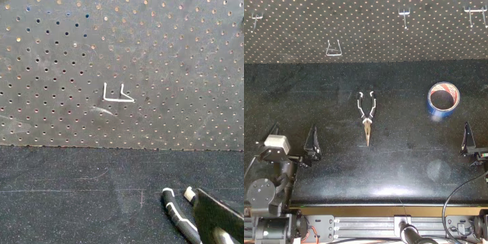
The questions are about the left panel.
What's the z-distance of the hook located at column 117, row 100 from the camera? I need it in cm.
approx. 35.3cm
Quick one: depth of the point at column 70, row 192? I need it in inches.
approx. 11.3in
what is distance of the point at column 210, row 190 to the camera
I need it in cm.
approx. 35.8cm
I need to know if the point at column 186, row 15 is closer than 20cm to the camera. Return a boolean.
false
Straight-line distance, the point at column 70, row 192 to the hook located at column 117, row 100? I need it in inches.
approx. 6.2in
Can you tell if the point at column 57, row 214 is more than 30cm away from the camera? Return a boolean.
false
